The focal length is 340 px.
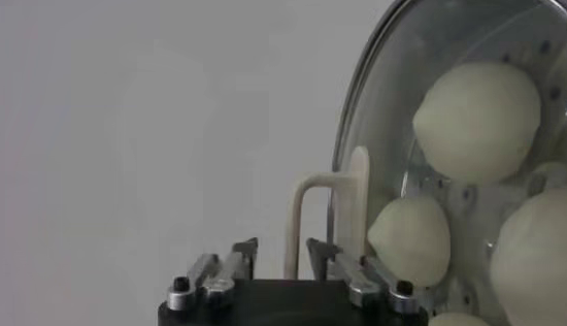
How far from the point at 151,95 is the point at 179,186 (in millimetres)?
143

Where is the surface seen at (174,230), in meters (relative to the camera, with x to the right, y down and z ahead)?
(-0.163, 0.101, 0.501)

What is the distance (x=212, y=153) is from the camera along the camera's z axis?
0.512 metres

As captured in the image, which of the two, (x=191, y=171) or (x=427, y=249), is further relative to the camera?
(x=191, y=171)

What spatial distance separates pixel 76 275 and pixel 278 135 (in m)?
0.365

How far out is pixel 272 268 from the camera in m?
0.520

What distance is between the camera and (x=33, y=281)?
48.3cm

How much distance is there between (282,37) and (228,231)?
1.011 feet

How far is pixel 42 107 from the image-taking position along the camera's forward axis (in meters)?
0.486

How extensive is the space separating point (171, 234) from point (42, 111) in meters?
0.264

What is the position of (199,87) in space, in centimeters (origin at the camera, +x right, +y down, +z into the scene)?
(-12.8, -11.5, 51.0)

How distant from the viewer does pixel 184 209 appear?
50.4cm

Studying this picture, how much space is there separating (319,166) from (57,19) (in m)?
0.449

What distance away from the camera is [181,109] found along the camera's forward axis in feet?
1.663

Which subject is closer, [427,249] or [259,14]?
[427,249]

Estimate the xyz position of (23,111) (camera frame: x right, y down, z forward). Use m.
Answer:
(-0.385, -0.075, 0.483)

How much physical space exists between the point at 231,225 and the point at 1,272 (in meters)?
0.346

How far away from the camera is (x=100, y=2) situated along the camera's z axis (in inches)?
19.28

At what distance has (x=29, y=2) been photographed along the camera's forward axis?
480mm

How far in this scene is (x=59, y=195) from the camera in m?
0.488
